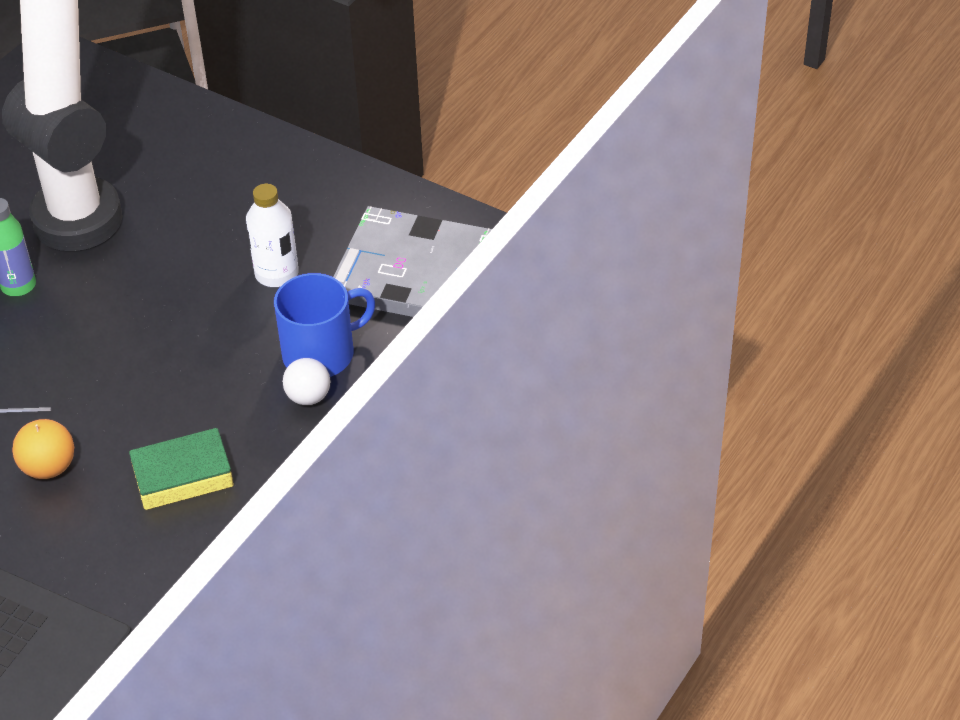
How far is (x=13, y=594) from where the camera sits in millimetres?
2122

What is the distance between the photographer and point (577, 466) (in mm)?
2131

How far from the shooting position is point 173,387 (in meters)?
2.34

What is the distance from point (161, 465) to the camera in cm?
221.6

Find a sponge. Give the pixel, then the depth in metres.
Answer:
(181, 468), 2.212 metres

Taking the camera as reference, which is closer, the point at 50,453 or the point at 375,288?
the point at 50,453

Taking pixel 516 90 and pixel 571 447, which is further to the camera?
pixel 516 90

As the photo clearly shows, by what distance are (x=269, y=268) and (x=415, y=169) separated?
132.5cm

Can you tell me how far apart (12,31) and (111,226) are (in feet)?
2.40

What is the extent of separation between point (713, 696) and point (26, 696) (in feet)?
4.09

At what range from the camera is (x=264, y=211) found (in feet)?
7.79

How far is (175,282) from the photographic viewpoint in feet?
8.08

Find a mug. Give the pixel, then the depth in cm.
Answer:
(315, 308), 237.5 cm

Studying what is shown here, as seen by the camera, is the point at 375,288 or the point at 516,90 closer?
the point at 375,288

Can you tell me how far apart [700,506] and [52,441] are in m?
0.92

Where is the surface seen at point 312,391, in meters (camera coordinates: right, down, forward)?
(-0.199, 0.037, 2.279)

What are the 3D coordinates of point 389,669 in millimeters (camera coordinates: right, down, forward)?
(-88, 302, 1877)

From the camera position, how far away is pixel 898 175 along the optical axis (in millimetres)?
3730

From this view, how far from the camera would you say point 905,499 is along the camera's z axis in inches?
125.65
